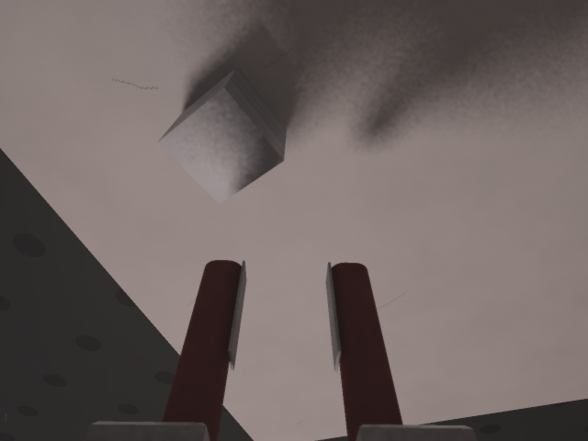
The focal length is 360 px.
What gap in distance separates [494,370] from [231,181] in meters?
0.231

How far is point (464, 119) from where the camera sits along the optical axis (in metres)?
0.152

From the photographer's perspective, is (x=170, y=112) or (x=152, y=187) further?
(x=152, y=187)

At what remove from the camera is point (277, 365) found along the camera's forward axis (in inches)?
9.88

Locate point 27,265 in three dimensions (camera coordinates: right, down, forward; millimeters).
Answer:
(-148, 25, 202)

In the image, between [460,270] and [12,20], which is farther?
[460,270]

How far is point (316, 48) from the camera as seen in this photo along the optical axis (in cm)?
13.7

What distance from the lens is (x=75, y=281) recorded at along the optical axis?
0.685ft

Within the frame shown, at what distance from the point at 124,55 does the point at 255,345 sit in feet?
0.594

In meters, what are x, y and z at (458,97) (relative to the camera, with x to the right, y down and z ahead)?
(0.067, -0.049, 0.147)

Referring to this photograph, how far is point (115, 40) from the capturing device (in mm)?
137

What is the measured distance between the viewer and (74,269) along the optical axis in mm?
204

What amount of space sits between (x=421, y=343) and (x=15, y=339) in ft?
0.873

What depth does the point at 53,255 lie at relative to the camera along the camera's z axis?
0.650 ft

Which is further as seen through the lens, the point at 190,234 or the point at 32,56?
the point at 190,234

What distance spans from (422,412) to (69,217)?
0.279 m

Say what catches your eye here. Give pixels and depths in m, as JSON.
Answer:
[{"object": "cube", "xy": [227, 137], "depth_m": 0.125}]

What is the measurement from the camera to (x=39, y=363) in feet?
0.835
